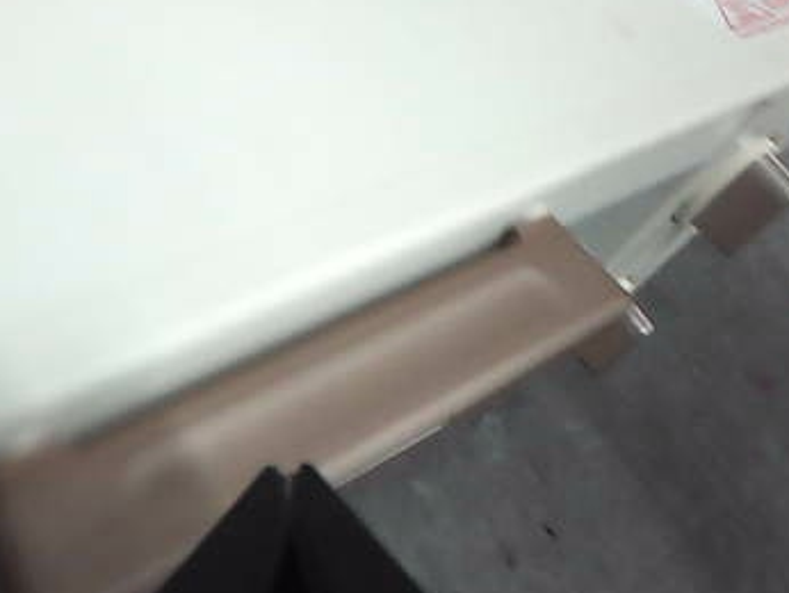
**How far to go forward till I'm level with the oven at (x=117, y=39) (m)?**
Approximately 0.088 metres.

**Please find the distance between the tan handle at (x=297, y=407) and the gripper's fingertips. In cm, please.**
The fingertips are 5.0 centimetres from the tan handle at (x=297, y=407).

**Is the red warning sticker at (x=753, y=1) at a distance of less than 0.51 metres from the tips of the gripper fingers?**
yes

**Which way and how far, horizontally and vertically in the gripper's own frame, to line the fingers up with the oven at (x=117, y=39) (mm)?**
The sideways and vertical offset from the gripper's axis to the oven at (x=117, y=39) is 33 millimetres to the left and 39 millimetres up.

